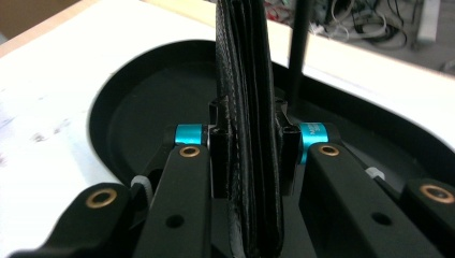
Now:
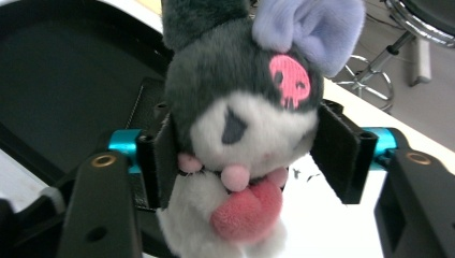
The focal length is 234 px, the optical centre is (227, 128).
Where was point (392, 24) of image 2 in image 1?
out of view
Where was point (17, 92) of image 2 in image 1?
[142, 142]
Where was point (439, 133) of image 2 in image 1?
out of view
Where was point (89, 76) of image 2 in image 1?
[201, 118]
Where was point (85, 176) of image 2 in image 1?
on the gripper
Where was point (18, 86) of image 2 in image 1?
[142, 136]
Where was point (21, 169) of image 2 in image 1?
hidden
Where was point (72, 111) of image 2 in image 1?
hidden
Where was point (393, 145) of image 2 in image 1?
on the gripper
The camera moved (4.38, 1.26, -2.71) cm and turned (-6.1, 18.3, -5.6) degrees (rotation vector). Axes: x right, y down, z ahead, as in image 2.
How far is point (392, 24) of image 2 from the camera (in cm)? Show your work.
Same point in image 1: out of view, so can't triangulate
Depth by eye ≈ 151.4 cm
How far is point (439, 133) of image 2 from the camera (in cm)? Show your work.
Same point in image 1: out of view, so can't triangulate
Depth by eye ≈ 111.7 cm
